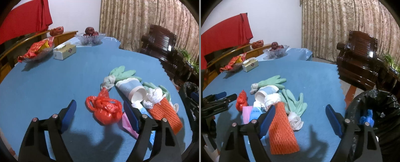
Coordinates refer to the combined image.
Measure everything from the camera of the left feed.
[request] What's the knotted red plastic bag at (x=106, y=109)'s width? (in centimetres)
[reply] Just about 5.5 centimetres.
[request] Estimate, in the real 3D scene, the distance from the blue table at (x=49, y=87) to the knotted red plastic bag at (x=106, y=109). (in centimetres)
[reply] My estimate is 20.4 centimetres.
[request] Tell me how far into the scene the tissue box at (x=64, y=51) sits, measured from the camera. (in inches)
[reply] I'd estimate 13.5 inches.
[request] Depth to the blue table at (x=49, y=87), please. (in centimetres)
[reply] That's 22.1 centimetres.
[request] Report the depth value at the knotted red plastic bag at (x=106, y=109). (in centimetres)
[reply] The depth is 13.9 centimetres.
